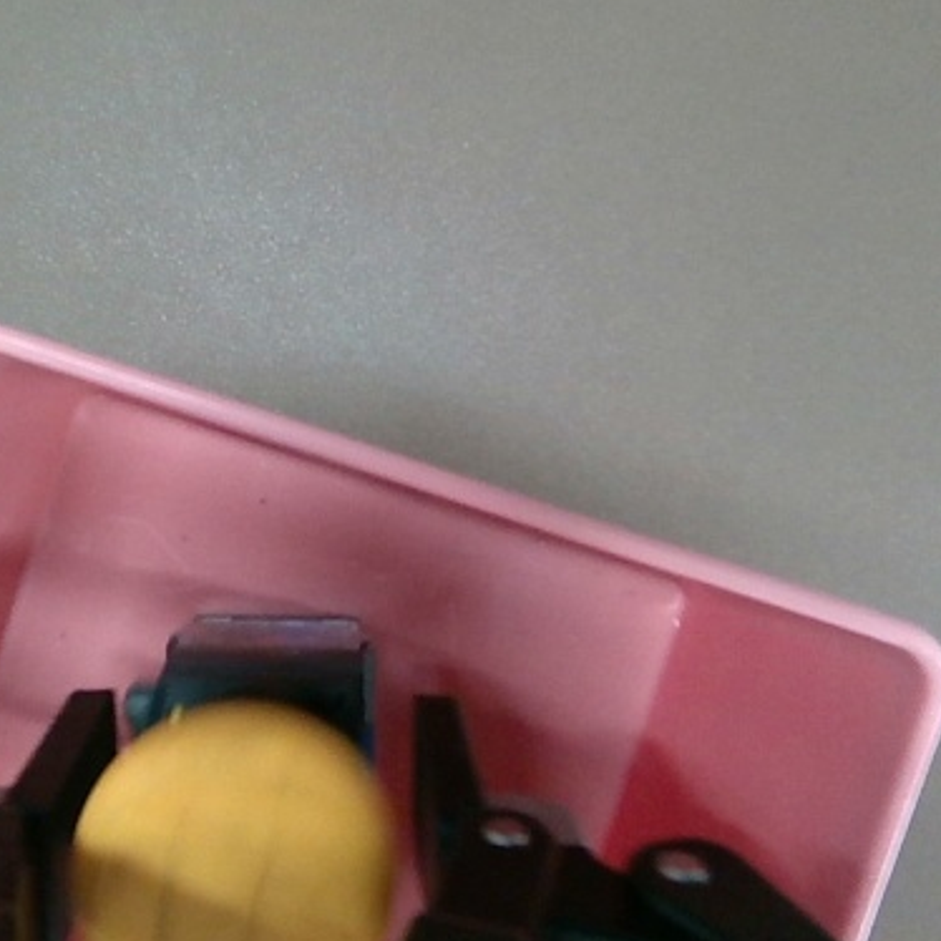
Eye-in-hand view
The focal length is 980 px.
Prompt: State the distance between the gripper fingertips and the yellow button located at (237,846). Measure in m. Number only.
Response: 0.048

